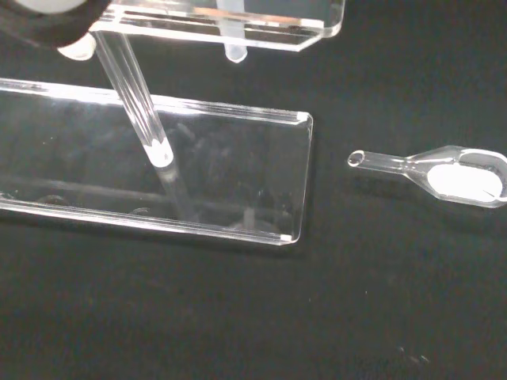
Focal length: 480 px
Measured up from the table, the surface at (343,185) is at 0.0 centimeters.
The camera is 29.9 centimeters above the table.
